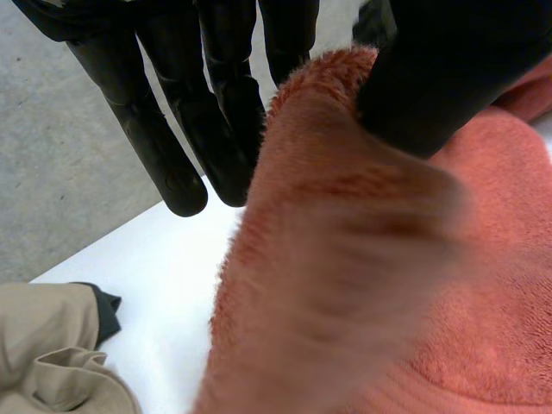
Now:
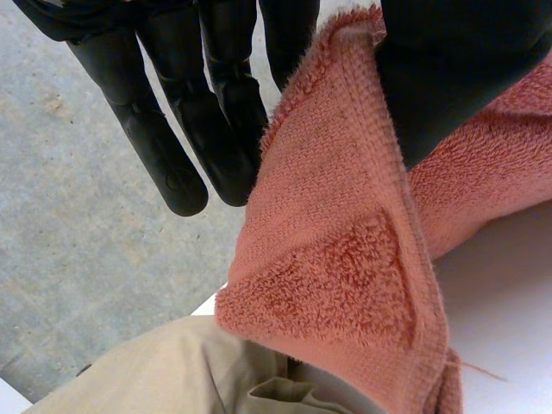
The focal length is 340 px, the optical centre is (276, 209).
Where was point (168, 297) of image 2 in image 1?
[20, 253]
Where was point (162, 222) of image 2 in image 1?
[21, 177]
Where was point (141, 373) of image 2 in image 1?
out of view
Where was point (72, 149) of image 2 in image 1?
out of view
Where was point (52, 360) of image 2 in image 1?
out of view
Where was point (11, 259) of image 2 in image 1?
out of view
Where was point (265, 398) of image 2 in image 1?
[50, 363]
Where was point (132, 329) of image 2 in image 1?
out of view
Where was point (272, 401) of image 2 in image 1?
[55, 366]
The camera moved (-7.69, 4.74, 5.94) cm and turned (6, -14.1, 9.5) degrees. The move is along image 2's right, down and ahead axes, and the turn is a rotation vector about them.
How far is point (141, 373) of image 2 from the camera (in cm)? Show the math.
In image 1: out of view, so can't triangulate
Estimated depth ≈ 24.5 cm
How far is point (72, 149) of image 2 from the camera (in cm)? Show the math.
In image 1: out of view, so can't triangulate
Estimated depth ≈ 52.8 cm
